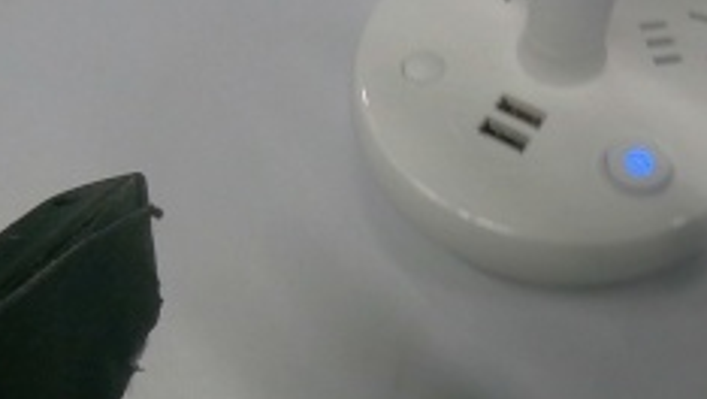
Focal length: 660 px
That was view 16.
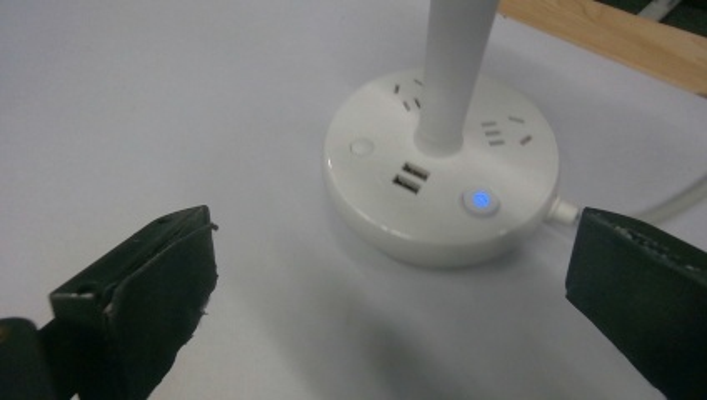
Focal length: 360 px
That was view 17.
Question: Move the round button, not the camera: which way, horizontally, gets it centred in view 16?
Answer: Left

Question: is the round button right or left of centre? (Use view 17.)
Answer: Right

